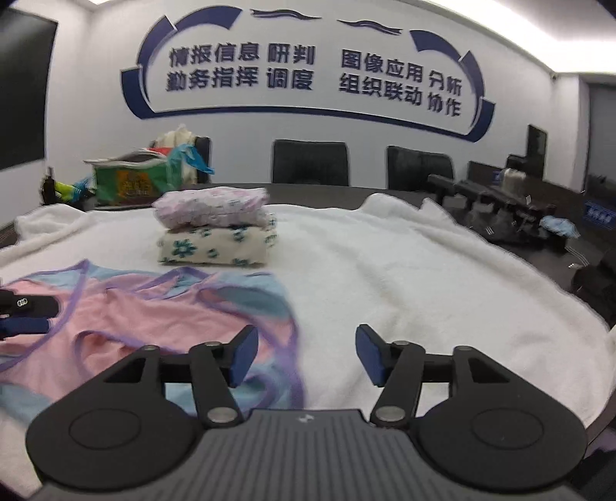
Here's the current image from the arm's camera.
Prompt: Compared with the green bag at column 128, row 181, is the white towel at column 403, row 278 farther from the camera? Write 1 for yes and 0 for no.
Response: 0

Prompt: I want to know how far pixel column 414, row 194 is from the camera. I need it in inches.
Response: 45.3 inches

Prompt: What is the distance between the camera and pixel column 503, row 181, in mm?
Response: 991 millimeters

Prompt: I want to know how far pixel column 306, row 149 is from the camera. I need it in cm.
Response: 169.4 centimeters

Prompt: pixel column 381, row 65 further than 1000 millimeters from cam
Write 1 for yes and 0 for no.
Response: 1

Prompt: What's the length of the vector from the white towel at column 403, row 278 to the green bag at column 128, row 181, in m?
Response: 0.768 meters

